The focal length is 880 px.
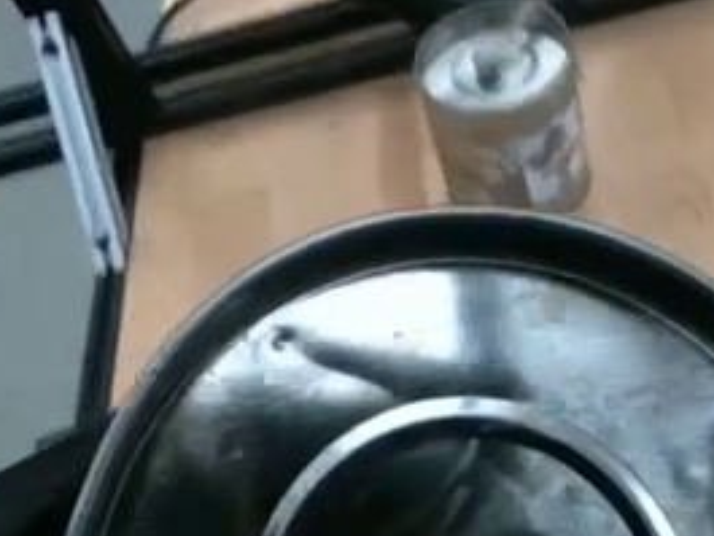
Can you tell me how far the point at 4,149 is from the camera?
1.962 feet

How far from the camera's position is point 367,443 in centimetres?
7.0

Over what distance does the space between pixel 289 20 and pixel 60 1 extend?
149 millimetres

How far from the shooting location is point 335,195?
0.509 metres

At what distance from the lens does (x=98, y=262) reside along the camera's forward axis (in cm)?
52.6

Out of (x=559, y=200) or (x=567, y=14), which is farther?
(x=567, y=14)

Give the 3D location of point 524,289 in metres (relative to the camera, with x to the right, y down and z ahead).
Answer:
(0.014, 0.002, 0.075)

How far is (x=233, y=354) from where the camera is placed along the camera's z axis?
0.073 m

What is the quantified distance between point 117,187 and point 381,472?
52.8cm

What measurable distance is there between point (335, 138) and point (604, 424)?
47.7cm

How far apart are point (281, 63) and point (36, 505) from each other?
0.520m

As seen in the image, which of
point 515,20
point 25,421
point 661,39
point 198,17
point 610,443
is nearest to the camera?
point 610,443

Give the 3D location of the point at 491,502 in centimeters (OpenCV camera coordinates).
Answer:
(1.1, 1.9, 6.9)

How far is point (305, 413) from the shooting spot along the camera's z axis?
0.071 metres

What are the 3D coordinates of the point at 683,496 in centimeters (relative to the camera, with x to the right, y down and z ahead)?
(2.6, 1.8, 6.9)

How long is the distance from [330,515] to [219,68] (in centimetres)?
55.4

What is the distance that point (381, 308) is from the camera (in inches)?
2.92

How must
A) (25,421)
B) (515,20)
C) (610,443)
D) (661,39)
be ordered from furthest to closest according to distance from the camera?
(25,421)
(661,39)
(515,20)
(610,443)

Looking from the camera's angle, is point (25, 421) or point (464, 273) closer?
point (464, 273)

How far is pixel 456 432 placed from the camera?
7.0 centimetres

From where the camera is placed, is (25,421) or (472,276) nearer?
(472,276)

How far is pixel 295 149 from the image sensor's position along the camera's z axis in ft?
1.777

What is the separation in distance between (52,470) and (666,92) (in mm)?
461
